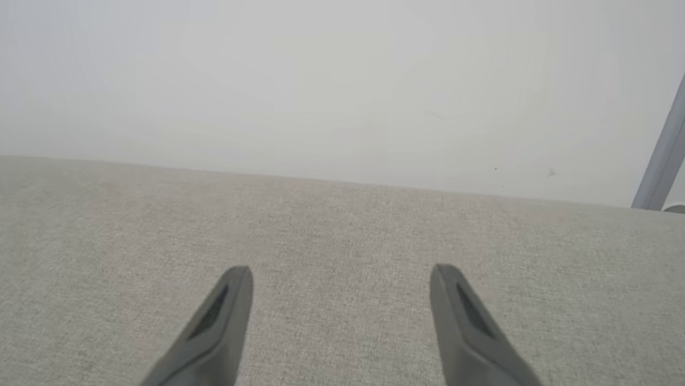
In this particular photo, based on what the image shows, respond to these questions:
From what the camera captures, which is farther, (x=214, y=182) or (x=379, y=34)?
(x=379, y=34)

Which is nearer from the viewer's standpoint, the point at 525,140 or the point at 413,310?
the point at 413,310

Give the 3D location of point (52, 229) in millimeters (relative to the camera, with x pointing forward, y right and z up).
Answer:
(328, -224, -28)

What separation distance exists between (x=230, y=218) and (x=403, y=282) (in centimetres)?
14.4

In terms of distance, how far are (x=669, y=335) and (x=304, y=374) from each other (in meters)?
0.204

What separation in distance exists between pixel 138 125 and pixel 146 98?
0.147 ft

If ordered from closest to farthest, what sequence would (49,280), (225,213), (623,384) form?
(623,384) → (49,280) → (225,213)

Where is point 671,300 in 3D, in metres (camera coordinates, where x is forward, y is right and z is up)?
(0.269, 0.202, -0.066)

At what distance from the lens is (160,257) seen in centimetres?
29.3

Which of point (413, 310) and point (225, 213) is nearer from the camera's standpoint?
point (413, 310)

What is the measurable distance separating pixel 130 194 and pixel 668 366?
1.293 ft

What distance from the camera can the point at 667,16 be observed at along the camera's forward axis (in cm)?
44.6

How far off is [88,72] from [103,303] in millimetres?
425

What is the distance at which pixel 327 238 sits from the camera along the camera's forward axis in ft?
1.034

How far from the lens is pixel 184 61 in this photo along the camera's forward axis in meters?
0.541

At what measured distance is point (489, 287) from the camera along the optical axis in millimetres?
273

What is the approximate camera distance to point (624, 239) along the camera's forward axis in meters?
0.325

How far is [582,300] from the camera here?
10.47 inches

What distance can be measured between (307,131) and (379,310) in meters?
0.353

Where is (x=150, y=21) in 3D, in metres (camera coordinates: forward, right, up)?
(0.519, -0.231, 0.205)

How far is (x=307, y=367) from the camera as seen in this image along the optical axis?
22.0cm

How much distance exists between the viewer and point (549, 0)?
1.485 feet

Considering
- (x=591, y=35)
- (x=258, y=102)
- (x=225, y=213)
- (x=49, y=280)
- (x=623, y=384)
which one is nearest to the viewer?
(x=623, y=384)
